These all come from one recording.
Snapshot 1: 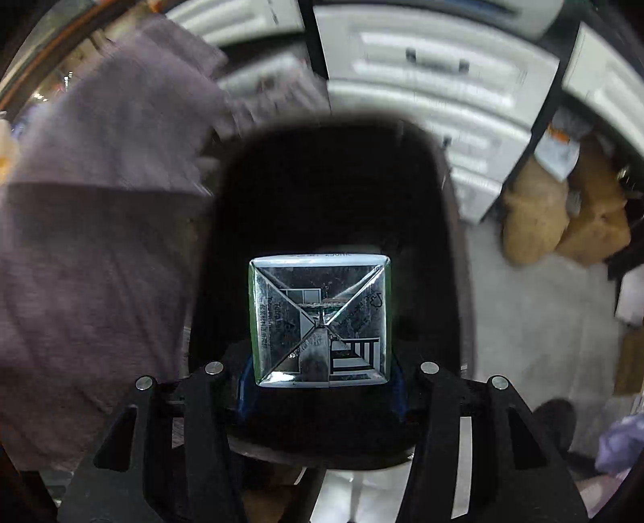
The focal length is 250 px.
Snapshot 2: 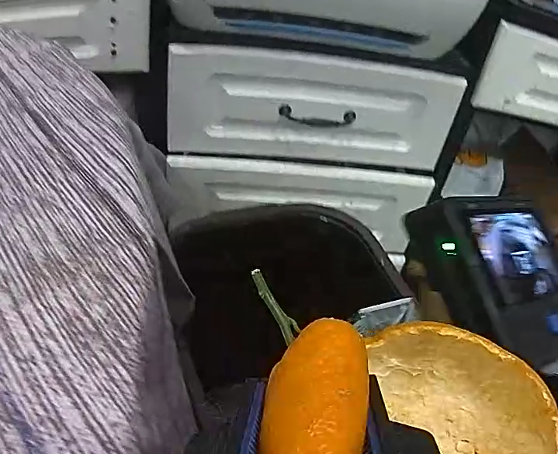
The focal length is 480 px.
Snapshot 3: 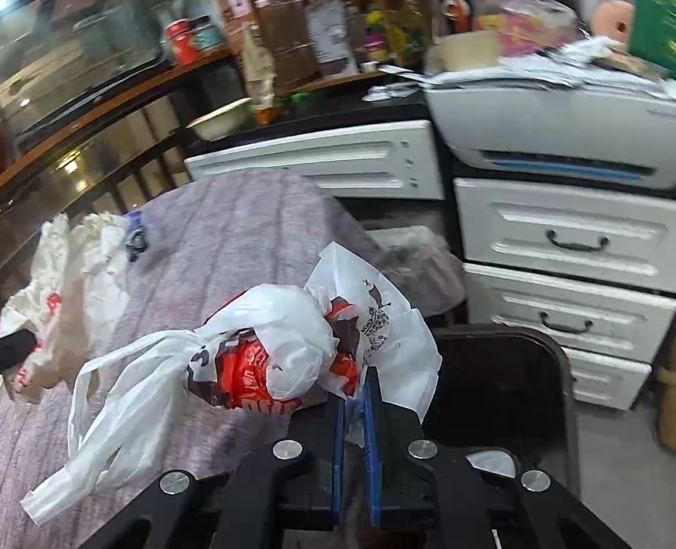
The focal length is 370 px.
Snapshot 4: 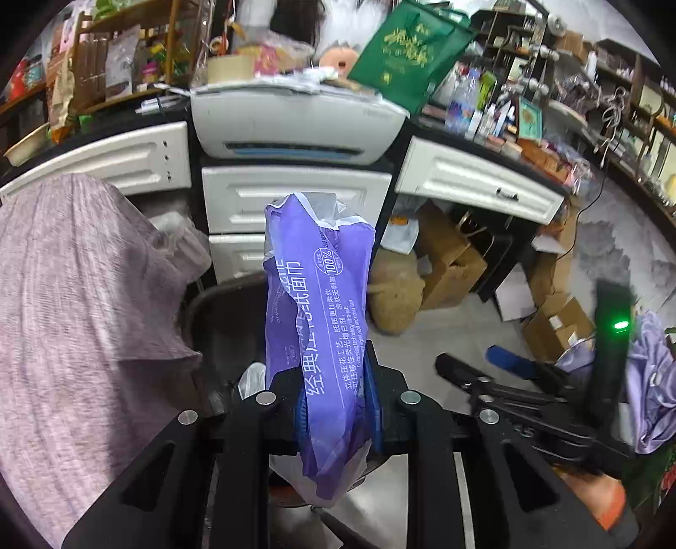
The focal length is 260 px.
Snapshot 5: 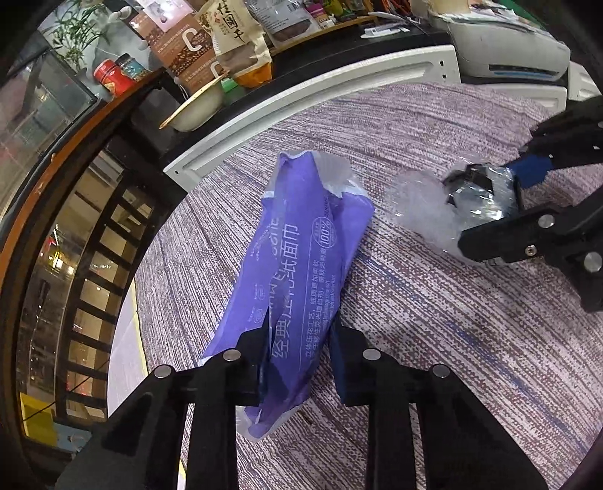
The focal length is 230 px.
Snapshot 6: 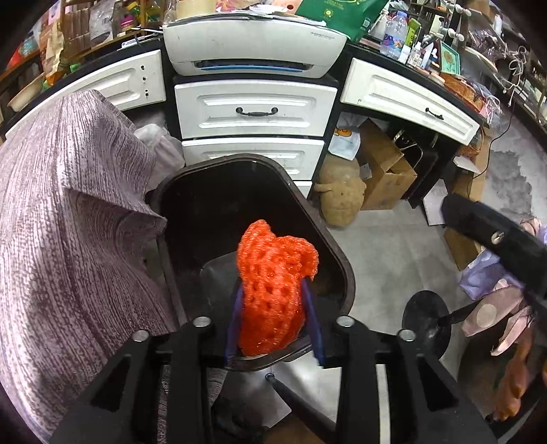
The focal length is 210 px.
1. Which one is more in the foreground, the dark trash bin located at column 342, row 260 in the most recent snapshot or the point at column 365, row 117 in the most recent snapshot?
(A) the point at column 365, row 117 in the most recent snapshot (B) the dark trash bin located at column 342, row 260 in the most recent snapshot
B
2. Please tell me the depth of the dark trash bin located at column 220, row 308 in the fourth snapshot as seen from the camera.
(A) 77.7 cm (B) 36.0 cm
B
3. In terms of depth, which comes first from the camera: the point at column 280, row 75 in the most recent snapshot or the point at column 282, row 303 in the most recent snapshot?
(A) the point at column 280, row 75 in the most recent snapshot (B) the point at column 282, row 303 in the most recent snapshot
B
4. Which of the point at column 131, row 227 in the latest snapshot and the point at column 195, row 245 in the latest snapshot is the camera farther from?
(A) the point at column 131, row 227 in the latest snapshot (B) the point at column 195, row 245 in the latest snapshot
B
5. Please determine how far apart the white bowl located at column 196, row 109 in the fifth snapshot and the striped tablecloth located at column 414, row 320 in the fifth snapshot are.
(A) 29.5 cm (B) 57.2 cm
B
